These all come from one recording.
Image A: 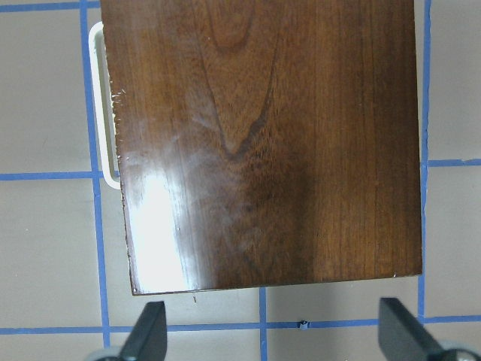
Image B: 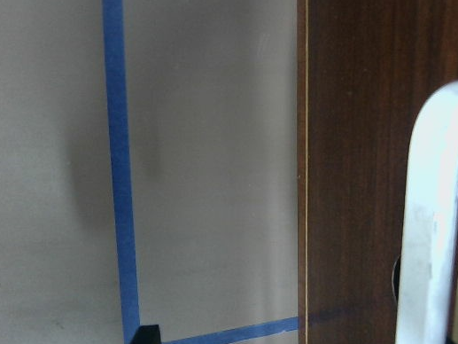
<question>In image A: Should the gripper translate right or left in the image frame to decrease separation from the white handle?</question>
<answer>left</answer>
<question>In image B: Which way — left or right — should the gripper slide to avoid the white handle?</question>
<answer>left</answer>
